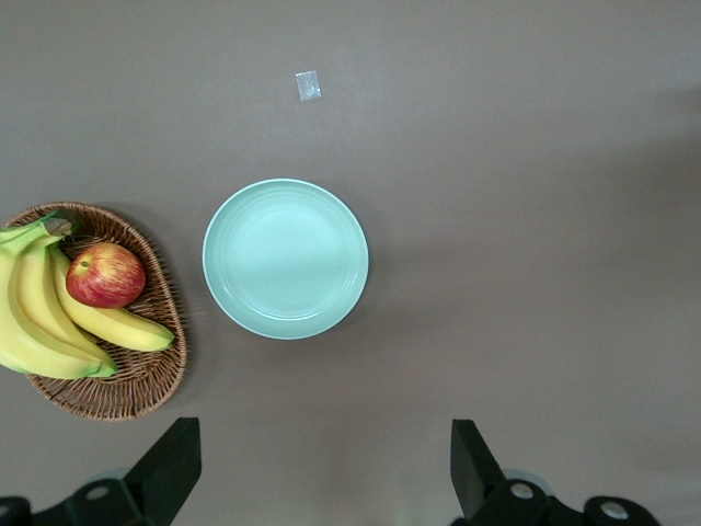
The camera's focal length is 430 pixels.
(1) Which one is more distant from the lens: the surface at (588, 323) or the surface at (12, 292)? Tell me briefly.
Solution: I'd go with the surface at (588, 323).
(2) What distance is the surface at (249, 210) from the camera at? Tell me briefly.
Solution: Approximately 51.3 centimeters.
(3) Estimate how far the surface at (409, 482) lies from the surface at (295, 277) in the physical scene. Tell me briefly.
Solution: I'd say 34.7 centimeters.
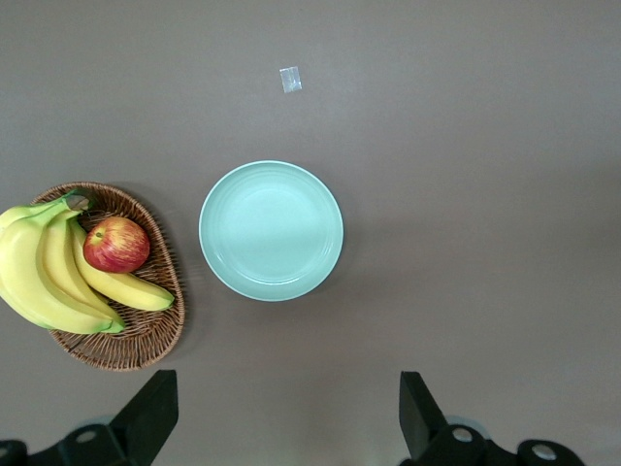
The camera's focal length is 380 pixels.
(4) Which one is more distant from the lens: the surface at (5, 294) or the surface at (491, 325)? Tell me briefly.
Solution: I'd go with the surface at (491, 325).
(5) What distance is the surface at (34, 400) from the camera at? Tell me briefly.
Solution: Approximately 60.0 centimeters.
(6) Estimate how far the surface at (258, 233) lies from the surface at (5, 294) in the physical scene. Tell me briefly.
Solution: I'd say 31.0 centimeters.
